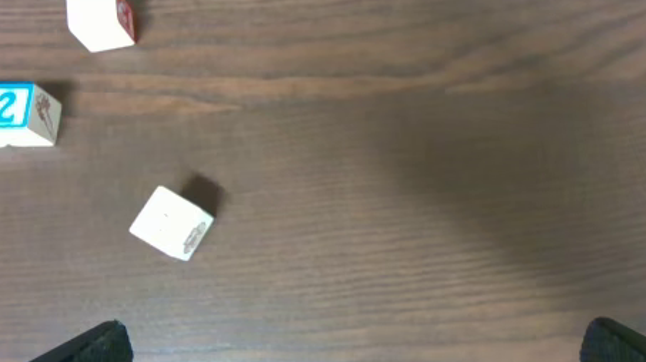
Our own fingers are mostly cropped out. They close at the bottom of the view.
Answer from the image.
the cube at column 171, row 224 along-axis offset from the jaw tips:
0.153 m
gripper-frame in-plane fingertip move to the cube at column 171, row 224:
0.100 m left / 0.054 m down
